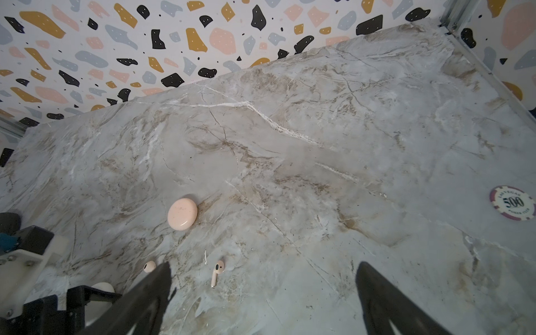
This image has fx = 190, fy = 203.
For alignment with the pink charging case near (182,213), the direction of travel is left.
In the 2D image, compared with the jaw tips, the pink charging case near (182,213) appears higher.
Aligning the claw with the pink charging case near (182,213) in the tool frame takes 5.1 inches left and 4.5 inches down.
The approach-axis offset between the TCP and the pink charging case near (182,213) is 7.0 inches.
